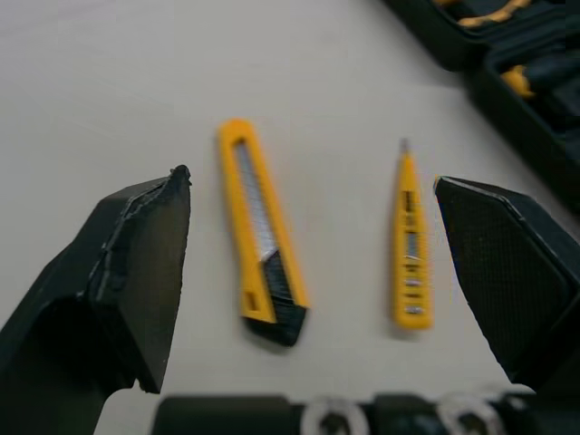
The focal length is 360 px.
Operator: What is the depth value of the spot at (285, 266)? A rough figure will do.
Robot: roughly 20 cm
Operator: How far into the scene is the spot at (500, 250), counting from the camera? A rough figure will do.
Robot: roughly 7 cm
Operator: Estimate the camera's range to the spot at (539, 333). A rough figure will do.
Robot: roughly 6 cm
